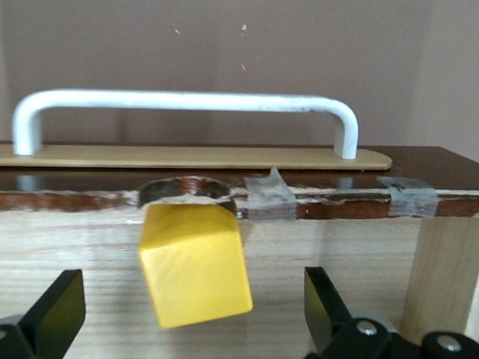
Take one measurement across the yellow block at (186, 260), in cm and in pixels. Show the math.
True size ≈ 4.7 cm
Endpoints: (143, 269), (242, 250)
Size in the image = √((242 − 143)² + (269 − 250)²) = 101 px
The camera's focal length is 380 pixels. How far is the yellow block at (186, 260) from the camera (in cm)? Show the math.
Distance from the camera = focal length × true size / size in the image = 380 × 4.7 / 101 = 17.7 cm
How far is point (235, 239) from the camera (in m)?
0.17
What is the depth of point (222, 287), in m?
0.18
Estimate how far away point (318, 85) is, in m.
0.32
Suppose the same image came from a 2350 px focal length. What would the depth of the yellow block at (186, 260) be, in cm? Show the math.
Distance from the camera = focal length × true size / size in the image = 2350 × 4.7 / 101 = 109.4 cm
